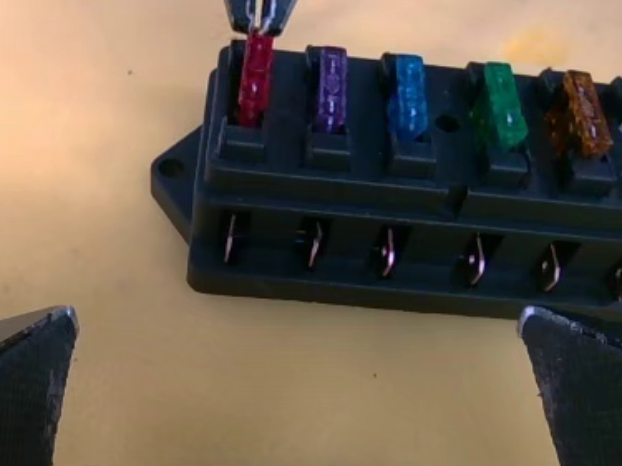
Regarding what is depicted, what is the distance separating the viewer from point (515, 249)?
144mm

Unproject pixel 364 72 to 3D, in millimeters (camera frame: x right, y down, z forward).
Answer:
(11, -35, 151)

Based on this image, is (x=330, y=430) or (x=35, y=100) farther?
(x=35, y=100)

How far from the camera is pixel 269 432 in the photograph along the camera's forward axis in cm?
12.4

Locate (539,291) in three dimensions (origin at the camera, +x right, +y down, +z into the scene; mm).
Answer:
(49, 13, 151)

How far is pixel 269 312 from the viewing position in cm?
14.4

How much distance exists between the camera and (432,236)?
0.140 m

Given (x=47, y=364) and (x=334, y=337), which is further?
(x=334, y=337)

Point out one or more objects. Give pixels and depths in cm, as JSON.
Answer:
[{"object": "red fuse", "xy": [254, 78], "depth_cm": 13.2}]

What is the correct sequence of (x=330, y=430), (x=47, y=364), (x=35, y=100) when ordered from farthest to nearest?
1. (x=35, y=100)
2. (x=330, y=430)
3. (x=47, y=364)

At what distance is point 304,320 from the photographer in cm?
14.4

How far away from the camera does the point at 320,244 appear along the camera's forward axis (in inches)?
5.52

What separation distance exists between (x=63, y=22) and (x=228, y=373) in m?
0.119

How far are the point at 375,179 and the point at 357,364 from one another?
3.8 centimetres

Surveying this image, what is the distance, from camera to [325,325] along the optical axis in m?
0.144

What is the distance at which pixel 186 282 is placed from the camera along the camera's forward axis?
0.144 m

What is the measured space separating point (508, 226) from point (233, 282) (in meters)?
0.057
